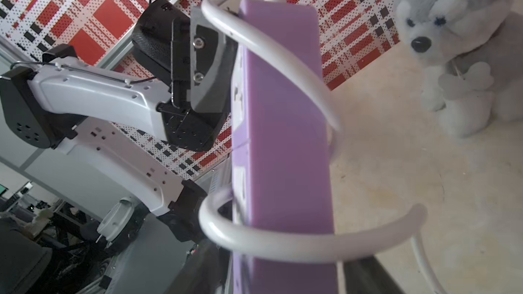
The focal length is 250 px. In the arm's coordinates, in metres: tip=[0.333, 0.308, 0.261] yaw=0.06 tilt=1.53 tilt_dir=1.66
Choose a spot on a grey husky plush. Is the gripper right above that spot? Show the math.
Grey husky plush: pixel (489, 57)
Where the gripper would land: below the image
Gap right in the image ≈ 0.207 m
Gap up in the image ≈ 0.225 m
Image right, in the arm's axes = (cos(yaw), sin(yaw)) = (cos(0.06), sin(0.06)) = (0.998, 0.060)
Image up, in the arm's axes = (-sin(yaw), cos(yaw)) = (-0.060, 0.998)
Move = gap right × image right + gap up × image up = 0.207 × (0.998, 0.060) + 0.225 × (-0.060, 0.998) = (0.193, 0.237) m
Goal = tip + move = (0.333, 0.308) + (0.193, 0.237) = (0.526, 0.545) m
Distance to move = √(0.193² + 0.237²) = 0.306 m
Lined up (within 0.02 m)? 0.306 ≥ 0.02, so no
